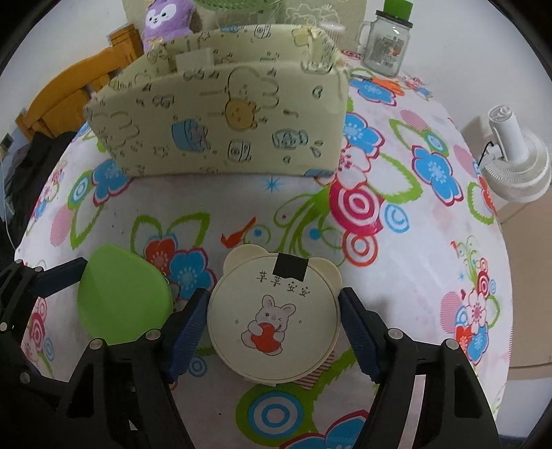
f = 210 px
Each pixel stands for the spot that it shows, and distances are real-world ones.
spatial distance the spot at (393, 74) to the spot at (312, 402) ... 49.7 centimeters
the spot at (409, 128) / the spot at (231, 177) distance ... 23.8 centimeters
the spot at (393, 74) rearward offset from the spot at (409, 128) ... 5.8 centimeters
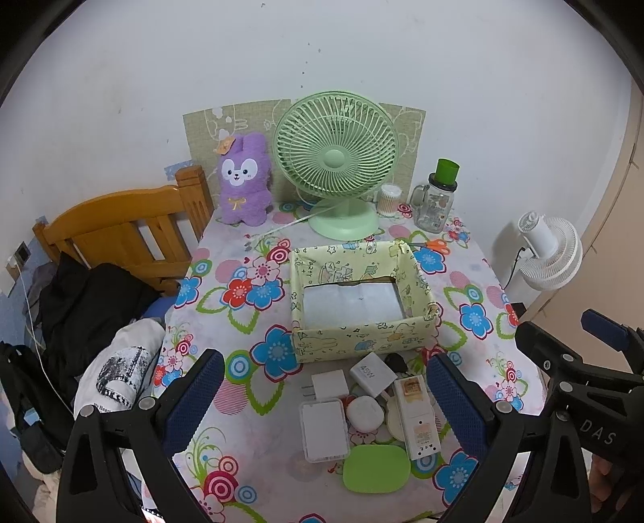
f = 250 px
spatial distance the spot at (310, 250) to the spot at (438, 232) ... 37.2 centimeters
the spot at (373, 345) / the spot at (433, 138) distance ... 54.5 centimeters
the spot at (438, 232) rearward offset from the spot at (373, 345) ... 24.2 centimeters
